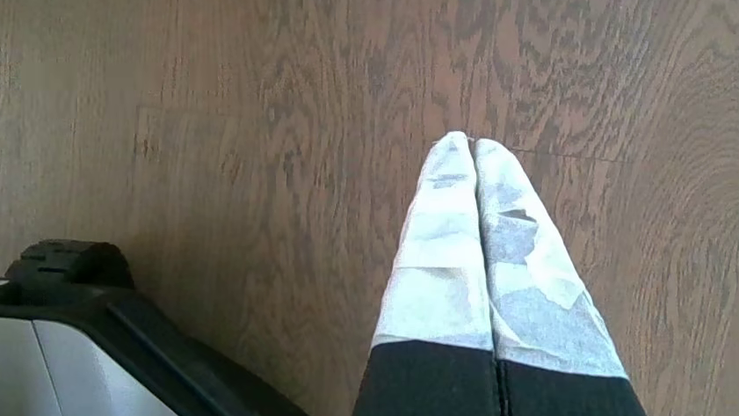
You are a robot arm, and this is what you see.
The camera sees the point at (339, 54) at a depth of 57.2 cm.
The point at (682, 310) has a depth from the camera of 57.4 cm.
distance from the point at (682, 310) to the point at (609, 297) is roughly 7.9 cm
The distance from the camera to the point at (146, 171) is 60.5 cm.
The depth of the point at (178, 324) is 62.3 cm.
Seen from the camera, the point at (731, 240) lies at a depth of 56.0 cm.
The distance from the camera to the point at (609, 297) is 58.0 cm.
